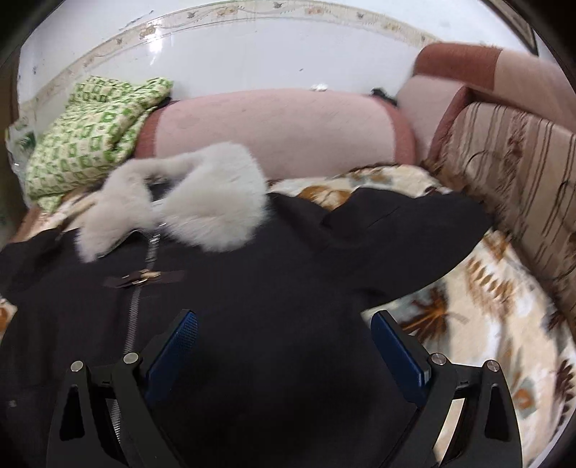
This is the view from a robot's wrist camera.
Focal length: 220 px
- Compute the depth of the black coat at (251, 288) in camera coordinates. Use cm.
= 22.7
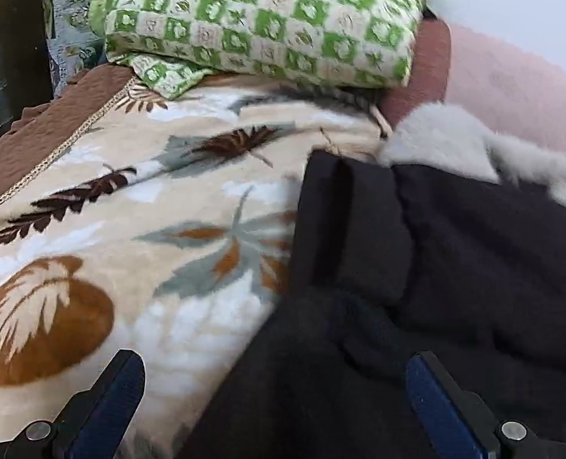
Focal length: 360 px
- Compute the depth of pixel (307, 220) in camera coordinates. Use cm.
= 27.0
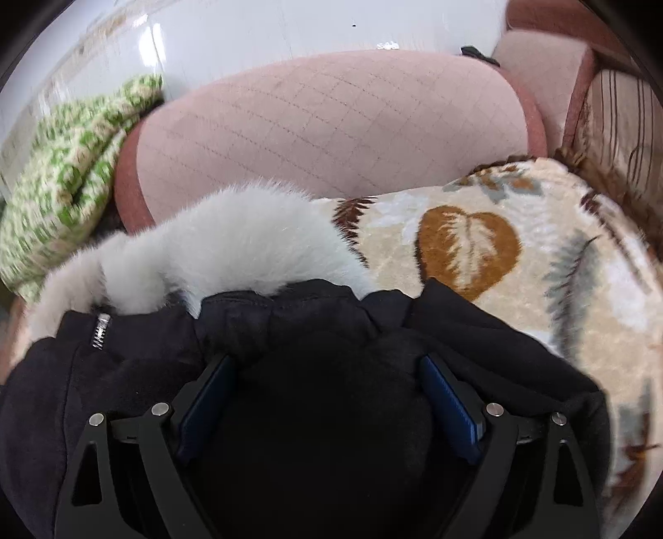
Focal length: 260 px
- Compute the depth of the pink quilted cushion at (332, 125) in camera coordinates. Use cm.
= 27.1
